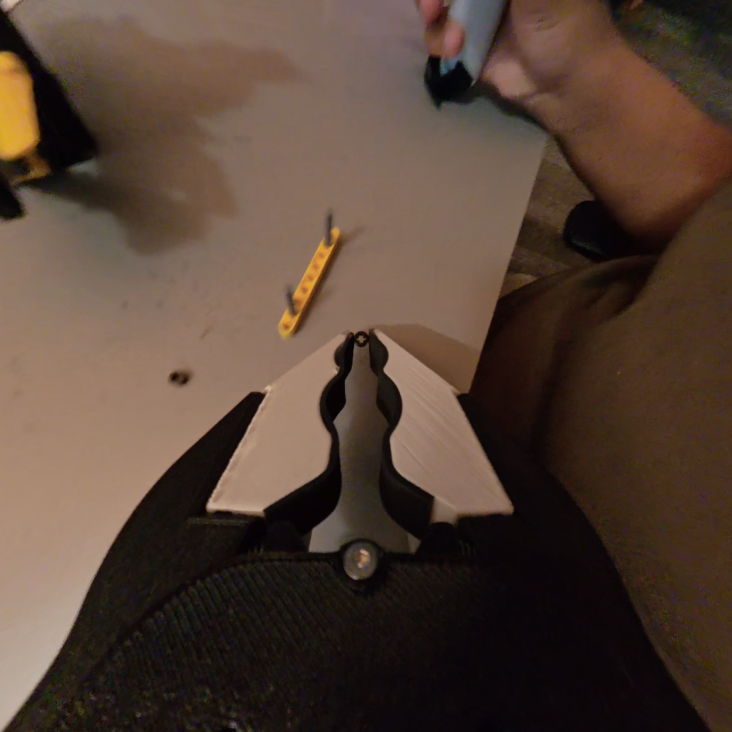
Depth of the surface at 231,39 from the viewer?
9.2 in

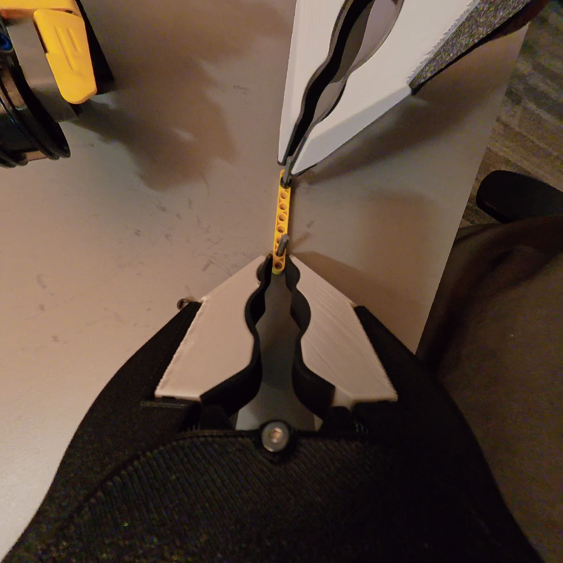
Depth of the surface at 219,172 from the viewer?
6.4 in

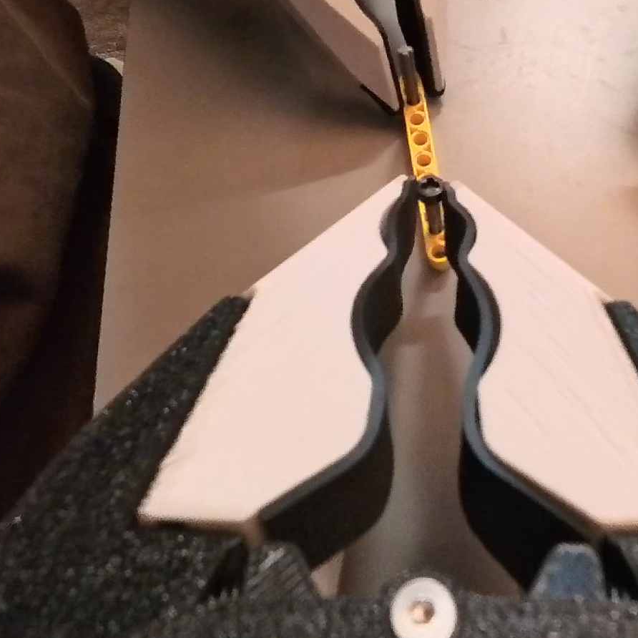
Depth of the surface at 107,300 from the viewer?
7.8 in

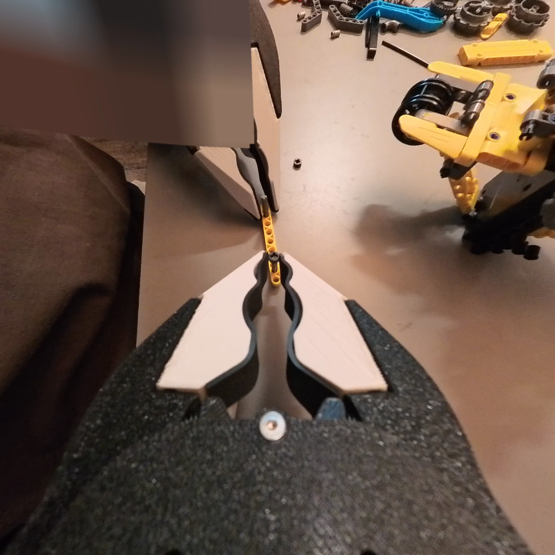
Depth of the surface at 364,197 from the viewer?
8.1 in

